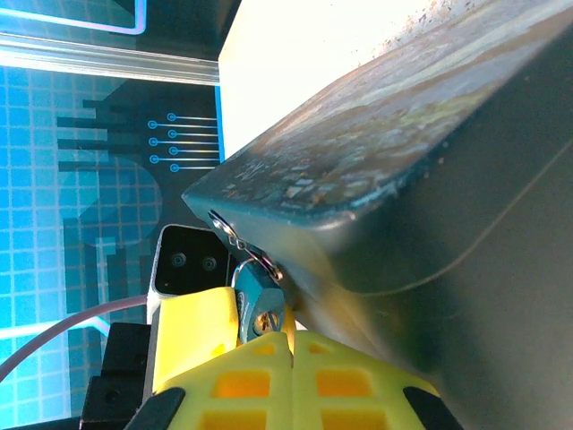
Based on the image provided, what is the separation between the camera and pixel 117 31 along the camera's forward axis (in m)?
0.633

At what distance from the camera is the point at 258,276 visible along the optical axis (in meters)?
0.115

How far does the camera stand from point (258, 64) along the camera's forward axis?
0.495m

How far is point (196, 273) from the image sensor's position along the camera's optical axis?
0.681ft

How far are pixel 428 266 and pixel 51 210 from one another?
73.7cm

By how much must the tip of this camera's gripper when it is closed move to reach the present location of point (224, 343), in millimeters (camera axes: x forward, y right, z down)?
(17, -21, 5)

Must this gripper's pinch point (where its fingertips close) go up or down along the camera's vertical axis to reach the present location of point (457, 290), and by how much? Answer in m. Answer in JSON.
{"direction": "up", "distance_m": 0.021}

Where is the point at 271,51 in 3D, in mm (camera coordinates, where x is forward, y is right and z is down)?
(447, -21, -214)

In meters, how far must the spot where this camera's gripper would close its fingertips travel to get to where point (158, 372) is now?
0.051

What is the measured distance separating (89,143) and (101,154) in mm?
30

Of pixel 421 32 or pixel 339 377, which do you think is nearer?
pixel 339 377

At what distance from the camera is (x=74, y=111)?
67.0cm

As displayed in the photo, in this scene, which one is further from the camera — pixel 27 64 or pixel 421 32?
pixel 27 64

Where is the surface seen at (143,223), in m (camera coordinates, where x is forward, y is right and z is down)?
(0.698, -0.288, 0.010)

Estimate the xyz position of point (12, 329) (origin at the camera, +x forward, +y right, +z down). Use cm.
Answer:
(59.7, -47.4, 19.0)

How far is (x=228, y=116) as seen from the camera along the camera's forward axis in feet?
2.142

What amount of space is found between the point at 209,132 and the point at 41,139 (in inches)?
12.42

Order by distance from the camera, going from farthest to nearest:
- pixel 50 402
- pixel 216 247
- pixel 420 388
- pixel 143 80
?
pixel 143 80, pixel 50 402, pixel 216 247, pixel 420 388

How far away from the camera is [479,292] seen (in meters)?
0.069

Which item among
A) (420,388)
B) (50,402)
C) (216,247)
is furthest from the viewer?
(50,402)

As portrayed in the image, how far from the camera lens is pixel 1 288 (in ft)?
1.957

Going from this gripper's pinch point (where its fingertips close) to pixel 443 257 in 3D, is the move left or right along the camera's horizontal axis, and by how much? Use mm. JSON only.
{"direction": "right", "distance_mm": 27}

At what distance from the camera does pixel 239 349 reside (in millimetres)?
79

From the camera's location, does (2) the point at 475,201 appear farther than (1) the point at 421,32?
No

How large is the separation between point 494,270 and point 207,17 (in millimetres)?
685

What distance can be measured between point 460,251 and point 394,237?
0.051 ft

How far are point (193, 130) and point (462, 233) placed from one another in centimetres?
75.8
